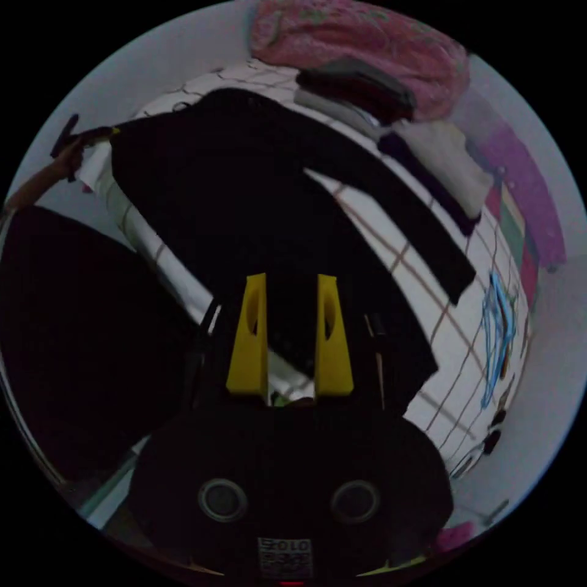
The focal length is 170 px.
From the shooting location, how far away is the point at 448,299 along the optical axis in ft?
0.826
